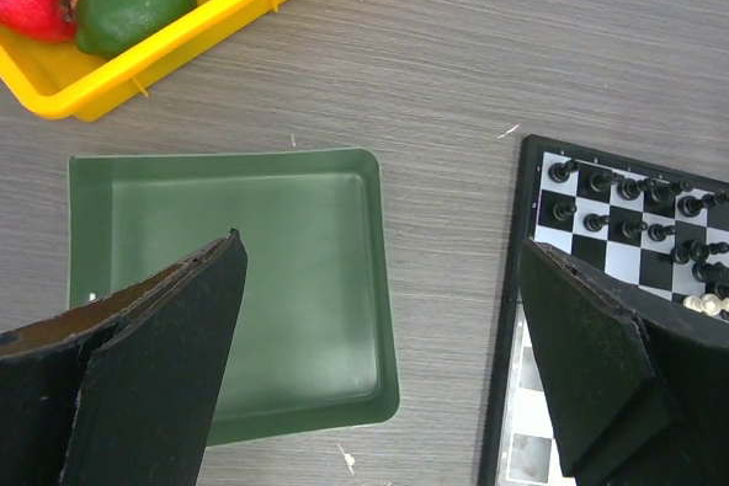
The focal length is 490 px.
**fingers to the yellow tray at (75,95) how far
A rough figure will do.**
about 0.27 m

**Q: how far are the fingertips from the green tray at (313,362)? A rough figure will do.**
about 0.24 m

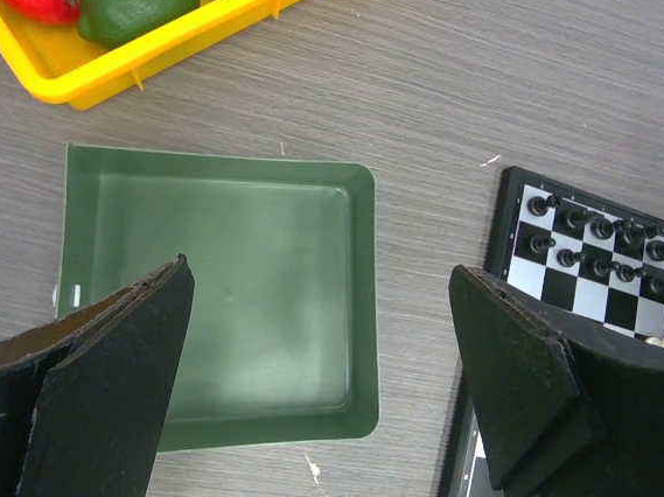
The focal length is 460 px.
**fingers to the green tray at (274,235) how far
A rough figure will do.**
about 0.21 m

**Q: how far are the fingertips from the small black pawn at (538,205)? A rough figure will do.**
about 0.30 m

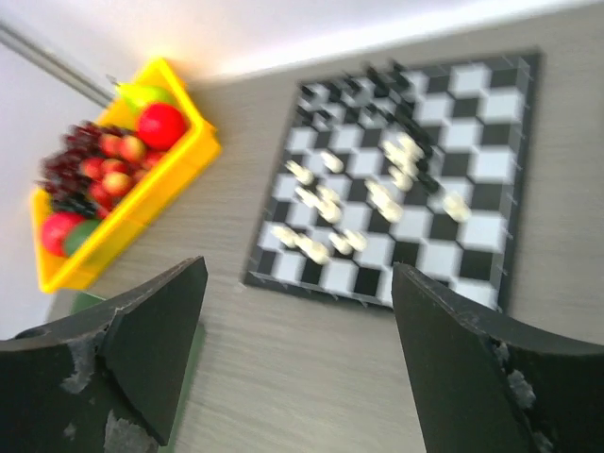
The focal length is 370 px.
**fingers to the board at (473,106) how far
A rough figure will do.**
about 0.31 m

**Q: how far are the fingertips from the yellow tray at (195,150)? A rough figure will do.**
about 0.43 m

